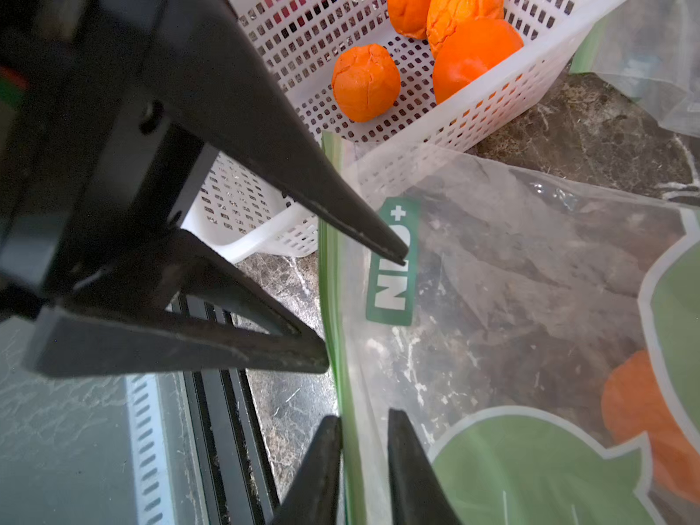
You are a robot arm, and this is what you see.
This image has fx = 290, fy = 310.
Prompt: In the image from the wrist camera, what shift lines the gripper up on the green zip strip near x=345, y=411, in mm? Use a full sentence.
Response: To line the gripper up with the green zip strip near x=345, y=411, it should move 6 mm left and 9 mm up.

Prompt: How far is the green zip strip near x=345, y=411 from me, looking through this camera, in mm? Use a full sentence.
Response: The camera is separated from the green zip strip near x=345, y=411 by 91 mm.

